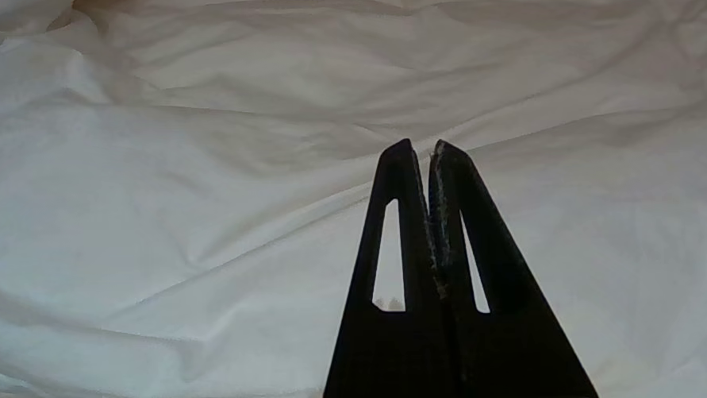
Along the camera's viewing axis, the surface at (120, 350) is 34 cm out.
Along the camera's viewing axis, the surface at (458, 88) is 48 cm out.
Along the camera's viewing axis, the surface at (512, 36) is 53 cm out.
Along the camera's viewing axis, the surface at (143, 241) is 35 cm out.
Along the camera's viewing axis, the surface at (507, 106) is 44 cm out.
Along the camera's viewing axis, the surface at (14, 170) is 37 cm out.
